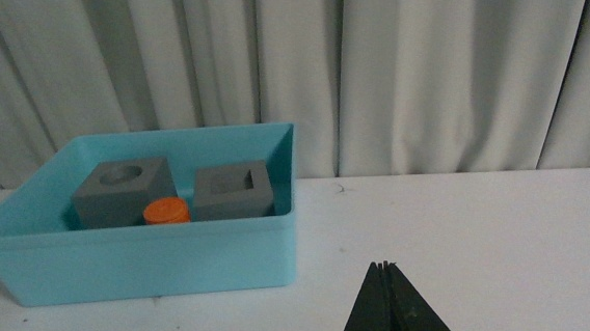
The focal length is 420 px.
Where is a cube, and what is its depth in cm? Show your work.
Position in the image: (111, 199)
Opposite edges: (71, 198), (175, 187)
Apparent size = sqrt((175 - 71)**2 + (198 - 187)**2) = 105 px
True size ~ 12.2 cm
Distance from the camera = focal length * true size / apparent size = 420 * 12.2 / 105 = 48.8 cm
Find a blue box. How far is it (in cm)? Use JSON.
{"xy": [33, 272], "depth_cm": 41.4}
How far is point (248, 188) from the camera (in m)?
0.496
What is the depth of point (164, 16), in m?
0.515
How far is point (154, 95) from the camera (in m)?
0.562
